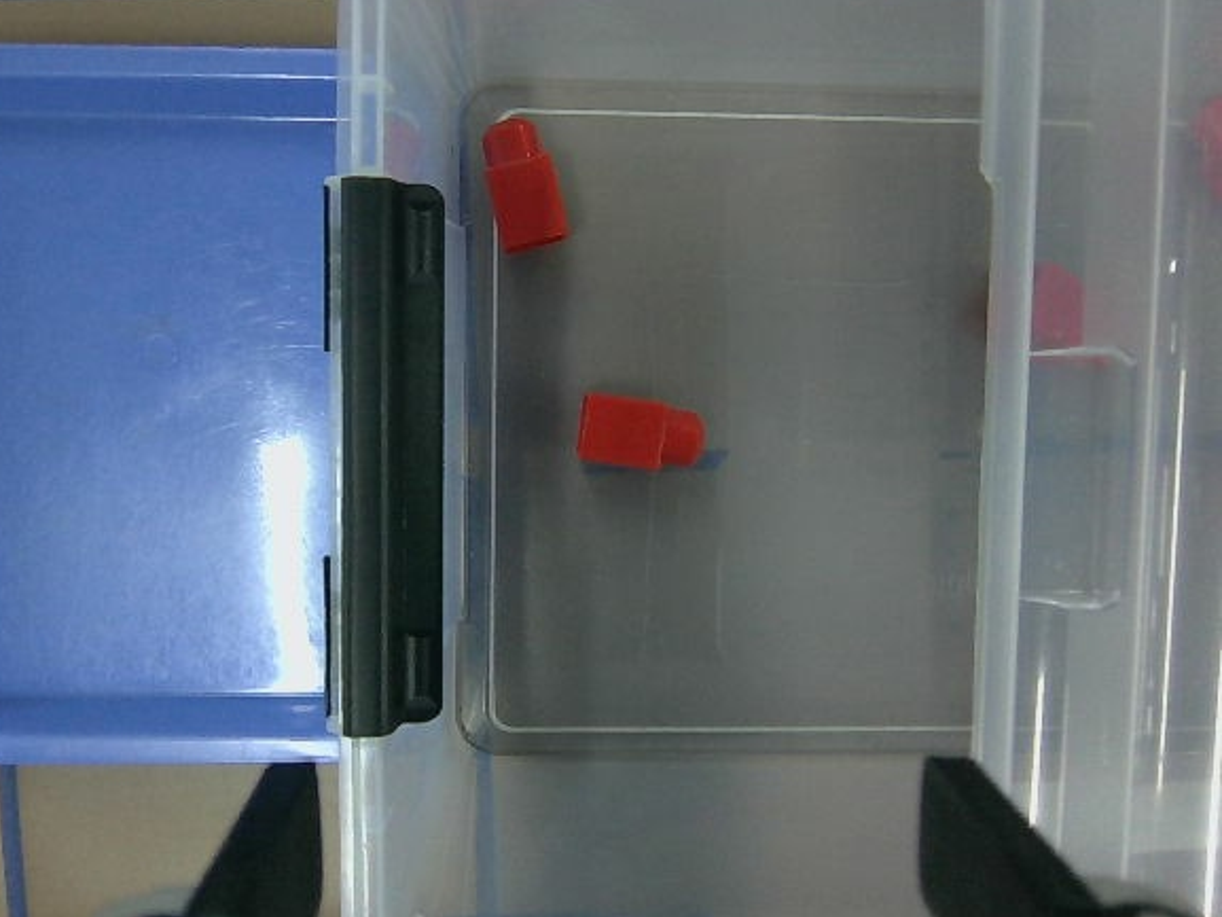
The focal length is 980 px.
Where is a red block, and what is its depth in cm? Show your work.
Position in the image: (625, 433)
Opposite edges: (636, 469), (646, 402)
Size in the image = √((646 − 636)² + (469 − 402)²) = 68 px
Actual size ≈ 3.1 cm
Depth = focal length × actual size / size in the image = 980 × 3.1 / 68 = 44.7 cm
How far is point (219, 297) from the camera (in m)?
0.473
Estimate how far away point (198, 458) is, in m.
0.479
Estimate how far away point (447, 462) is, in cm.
32.4
